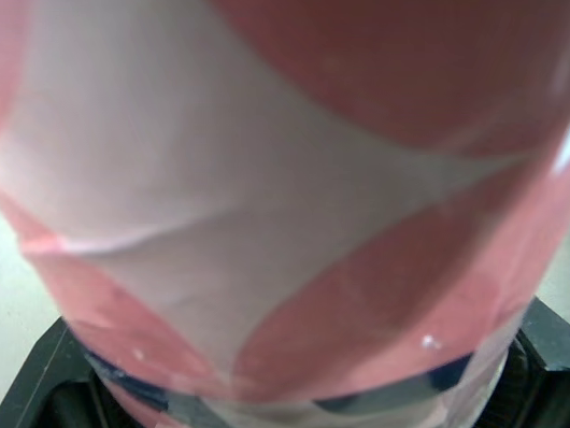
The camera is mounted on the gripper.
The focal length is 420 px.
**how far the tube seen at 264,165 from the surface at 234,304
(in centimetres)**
1.7

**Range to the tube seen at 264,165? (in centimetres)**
4.9

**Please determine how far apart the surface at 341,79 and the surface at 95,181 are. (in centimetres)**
3.2

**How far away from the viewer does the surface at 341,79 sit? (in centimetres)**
4.9

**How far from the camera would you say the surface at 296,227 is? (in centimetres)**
5.2

